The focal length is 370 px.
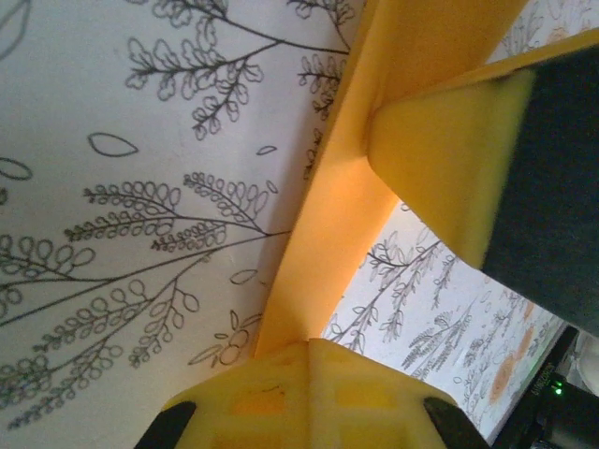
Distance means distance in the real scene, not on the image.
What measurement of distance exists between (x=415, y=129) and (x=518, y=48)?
0.105m

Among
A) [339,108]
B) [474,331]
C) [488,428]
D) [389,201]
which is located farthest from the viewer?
[488,428]

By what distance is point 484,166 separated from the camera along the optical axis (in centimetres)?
6.2

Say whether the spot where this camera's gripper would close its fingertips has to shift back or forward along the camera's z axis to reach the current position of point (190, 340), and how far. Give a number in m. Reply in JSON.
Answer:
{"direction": "back", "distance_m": 0.019}

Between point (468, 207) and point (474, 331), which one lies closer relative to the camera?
point (468, 207)

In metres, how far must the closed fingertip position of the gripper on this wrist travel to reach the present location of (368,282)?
0.031

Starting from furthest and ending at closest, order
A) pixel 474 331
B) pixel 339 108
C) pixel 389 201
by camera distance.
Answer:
pixel 474 331 → pixel 389 201 → pixel 339 108

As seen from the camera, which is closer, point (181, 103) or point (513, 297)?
point (181, 103)

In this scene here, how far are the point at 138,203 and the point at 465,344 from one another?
0.182m

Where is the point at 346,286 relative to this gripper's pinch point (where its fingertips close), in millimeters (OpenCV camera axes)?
(11, -17, 12)

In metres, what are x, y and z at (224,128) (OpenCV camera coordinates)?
(-0.015, -0.018, 0.068)

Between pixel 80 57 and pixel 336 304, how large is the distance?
0.080 m

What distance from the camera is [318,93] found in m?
0.081

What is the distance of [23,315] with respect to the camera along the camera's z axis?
0.176ft

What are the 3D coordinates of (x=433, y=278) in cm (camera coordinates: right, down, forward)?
(5.2, 2.1, 14.3)

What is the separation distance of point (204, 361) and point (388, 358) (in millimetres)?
80

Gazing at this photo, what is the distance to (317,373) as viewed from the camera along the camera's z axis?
0.072 meters

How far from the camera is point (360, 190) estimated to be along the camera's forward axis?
9.4cm

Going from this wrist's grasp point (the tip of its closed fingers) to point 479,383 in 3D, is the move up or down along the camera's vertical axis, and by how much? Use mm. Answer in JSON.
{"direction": "down", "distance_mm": 64}

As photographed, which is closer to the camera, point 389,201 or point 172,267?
point 172,267

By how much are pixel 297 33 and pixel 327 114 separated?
0.018 meters

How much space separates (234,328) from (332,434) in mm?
35

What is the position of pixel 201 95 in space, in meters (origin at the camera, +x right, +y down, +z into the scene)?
(-0.018, -0.023, 0.064)

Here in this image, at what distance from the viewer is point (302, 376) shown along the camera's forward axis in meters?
0.071

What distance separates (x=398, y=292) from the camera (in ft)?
0.416

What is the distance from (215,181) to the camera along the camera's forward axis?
6.9 cm

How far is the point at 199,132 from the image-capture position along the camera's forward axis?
65mm
